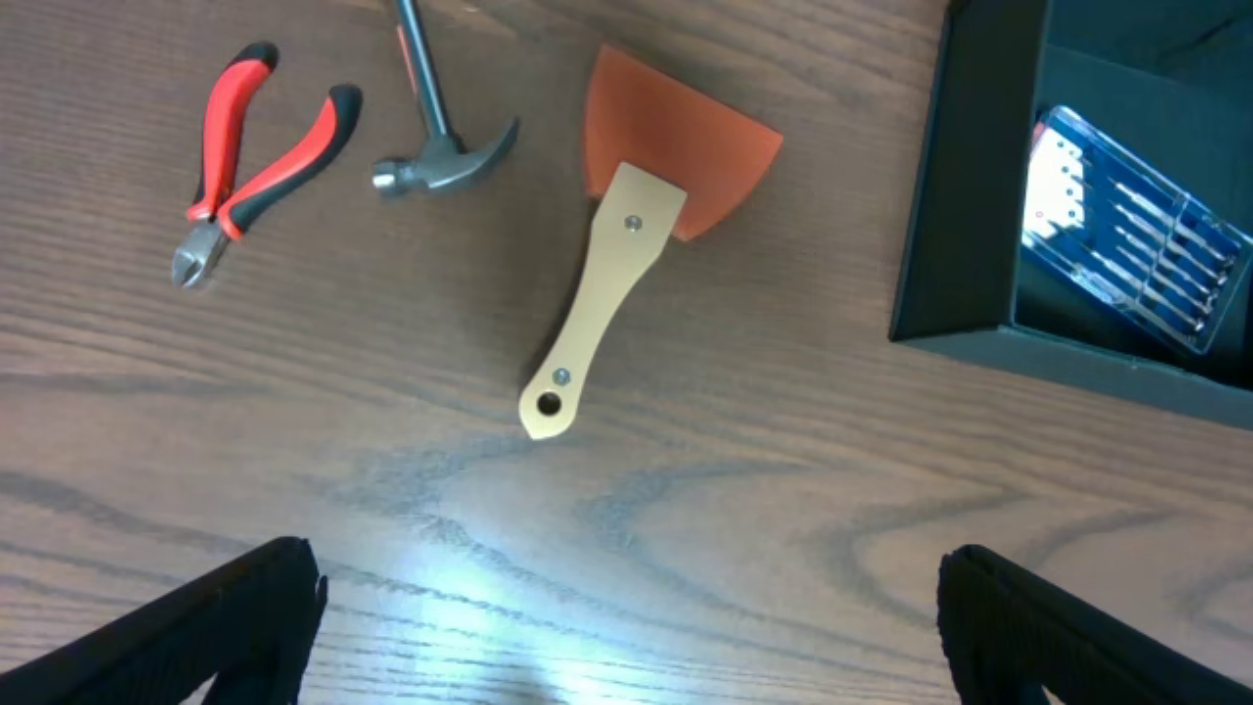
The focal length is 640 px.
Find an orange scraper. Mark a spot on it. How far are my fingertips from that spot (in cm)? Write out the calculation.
Where the fingertips would meet: at (625, 578), depth ≈ 9.5 cm
Orange scraper: at (676, 153), depth ≈ 29.6 cm
Ahead = object depth - fingertip depth = 29.6 - 9.5 = 20.1 cm
Right of the fingertips ≈ 2.2 cm
Down from the fingertips ≈ -12.7 cm
Straight-line distance = √(ahead² + right² + down²) = √(20.1² + 2.2² + (-12.7)²) = 23.9 cm
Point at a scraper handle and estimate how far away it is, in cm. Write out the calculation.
Pixel: (637, 216)
Edge pixels: (528, 432), (655, 179)
Apparent span = √((655 - 528)² + (432 - 179)²) = 283 px
Actual span ≈ 12.5 cm
Depth = focal length · actual span / apparent span = 640 · 12.5 / 283 = 28.3 cm
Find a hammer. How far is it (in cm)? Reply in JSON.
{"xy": [445, 167], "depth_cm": 27.8}
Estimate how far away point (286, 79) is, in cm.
28.4
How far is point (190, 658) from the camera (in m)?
0.07
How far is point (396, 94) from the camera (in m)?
0.29
